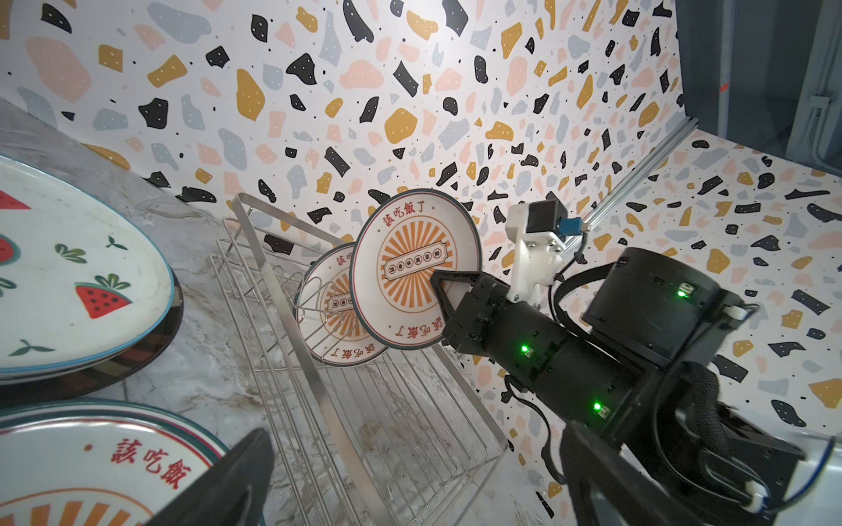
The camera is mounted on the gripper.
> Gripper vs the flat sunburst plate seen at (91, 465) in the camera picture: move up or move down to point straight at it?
Down.
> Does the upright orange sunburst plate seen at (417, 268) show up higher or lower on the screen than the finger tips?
Higher.
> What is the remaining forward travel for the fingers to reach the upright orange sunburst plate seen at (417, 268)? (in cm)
~27.0 centimetres.
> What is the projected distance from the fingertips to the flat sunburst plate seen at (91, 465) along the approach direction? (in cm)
~5.1 centimetres.
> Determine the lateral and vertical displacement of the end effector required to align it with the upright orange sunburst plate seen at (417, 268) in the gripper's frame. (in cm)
Right 0.6 centimetres, down 6.8 centimetres.
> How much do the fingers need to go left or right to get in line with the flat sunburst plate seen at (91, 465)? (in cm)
Left 19.4 centimetres.
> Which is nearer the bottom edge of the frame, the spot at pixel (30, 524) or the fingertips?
The spot at pixel (30, 524).
